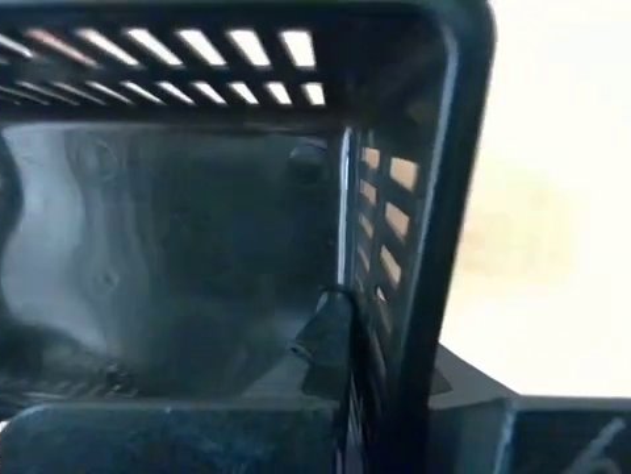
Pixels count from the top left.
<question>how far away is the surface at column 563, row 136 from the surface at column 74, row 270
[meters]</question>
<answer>0.149</answer>
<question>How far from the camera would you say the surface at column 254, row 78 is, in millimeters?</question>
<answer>95</answer>
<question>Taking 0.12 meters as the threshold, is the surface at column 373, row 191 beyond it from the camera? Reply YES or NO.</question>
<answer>NO.</answer>
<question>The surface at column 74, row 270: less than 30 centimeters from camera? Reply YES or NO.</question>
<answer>YES.</answer>
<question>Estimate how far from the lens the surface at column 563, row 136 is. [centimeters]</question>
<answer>11.1</answer>
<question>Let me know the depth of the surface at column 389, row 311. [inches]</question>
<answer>2.8</answer>
